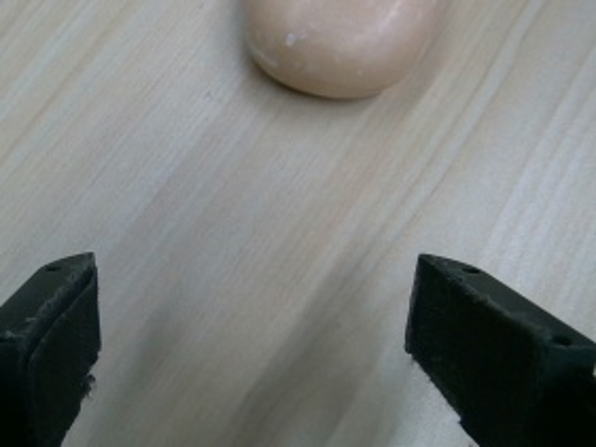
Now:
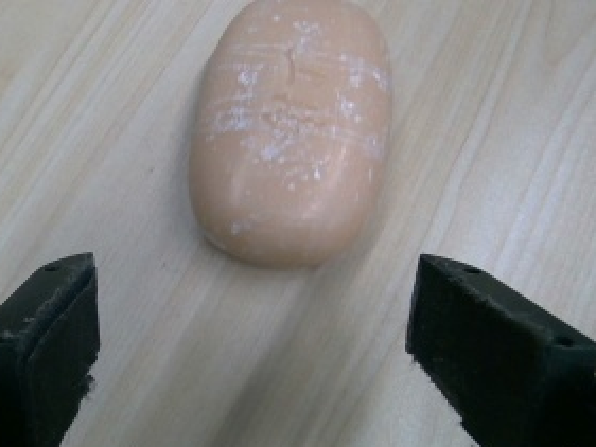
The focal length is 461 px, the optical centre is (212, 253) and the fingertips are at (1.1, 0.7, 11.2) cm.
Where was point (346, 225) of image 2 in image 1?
[405, 46]
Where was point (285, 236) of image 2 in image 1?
[342, 47]
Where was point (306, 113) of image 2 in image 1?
out of view
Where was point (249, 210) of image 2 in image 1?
[308, 18]
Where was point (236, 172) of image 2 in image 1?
out of view
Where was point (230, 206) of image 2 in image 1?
[289, 12]
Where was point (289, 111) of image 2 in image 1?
out of view
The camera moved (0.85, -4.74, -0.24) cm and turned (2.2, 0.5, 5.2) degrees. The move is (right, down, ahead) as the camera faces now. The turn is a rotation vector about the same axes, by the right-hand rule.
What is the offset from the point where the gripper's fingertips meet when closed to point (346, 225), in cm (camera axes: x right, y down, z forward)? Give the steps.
Match in image 1: (405, 46)
Lens distortion: small
With the camera's turn undone = (405, 46) rotated by (-2.2, -0.5, -5.2) degrees = (379, 52)
Parallax in y = 52 − 225 = -173 px
Pixels from centre = 52 − 253 = -201 px
Depth = (focal length × move down − pixels from centre × move ahead) / parallax = (461 × (-4.74) − (-201) × (-0.24)) / (-173) = (-2185.14 − 48.24) / (-173) = -2233.38 / (-173) = 12.9 cm
Right of the camera = (x − centre x) × depth / focal length = (346 − 212) × 12.9 / 461 = 3.7 cm
Down from the camera = (y − centre y) × depth / focal length = (225 − 253) × 12.9 / 461 = -0.8 cm
Offset = (right, down, depth) − fingertips = (3.7, -0.8, 12.9) − (1.1, 0.7, 11.2) = (2.6, -1.5, 1.7) cm
Would closing now pinch that exact spot? no
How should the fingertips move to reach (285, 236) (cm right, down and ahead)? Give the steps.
Match in image 1: (342, 47)
Lens distortion: small
With the camera's turn undone = (342, 47) rotated by (-2.2, -0.5, -5.2) degrees = (318, 58)
Parallax in y = 58 − 236 = -178 px
Pixels from centre = 58 − 253 = -195 px
Depth = (focal length × move down − pixels from centre × move ahead) / parallax = (461 × (-4.74) − (-195) × (-0.24)) / (-178) = (-2185.14 − 46.8) / (-178) = -2231.94 / (-178) = 12.5 cm
Right of the camera = (x − centre x) × depth / focal length = (285 − 212) × 12.5 / 461 = 2.0 cm
Down from the camera = (y − centre y) × depth / focal length = (236 − 253) × 12.5 / 461 = -0.5 cm
Offset = (right, down, depth) − fingertips = (2.0, -0.5, 12.5) − (1.1, 0.7, 11.2) = (0.9, -1.2, 1.3) cm
Would closing now pinch that exact spot? no
